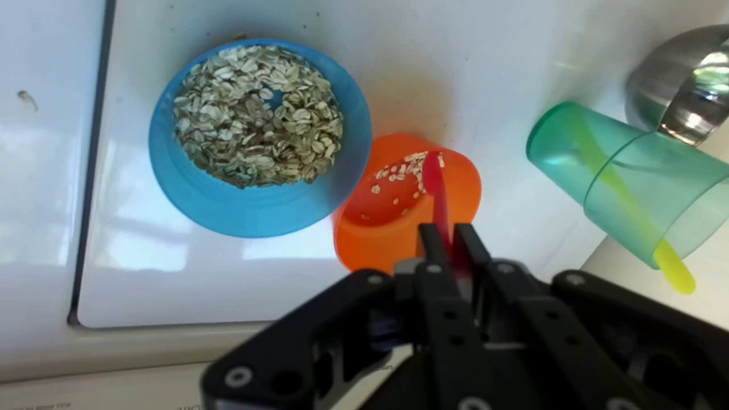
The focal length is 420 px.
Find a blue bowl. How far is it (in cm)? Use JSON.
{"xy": [252, 212], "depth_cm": 26.8}
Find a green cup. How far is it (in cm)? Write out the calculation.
Pixel: (646, 184)
Endpoints: (602, 228), (650, 133)
Size in the image = sqrt((650 - 602)^2 + (228 - 133)^2) = 106 px
Actual size ≈ 7.8 cm
Depth = focal length * actual size / size in the image = 420 * 7.8 / 106 = 30.9 cm
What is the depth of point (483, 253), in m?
0.14
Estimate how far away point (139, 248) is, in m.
0.29
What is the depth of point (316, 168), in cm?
27.1
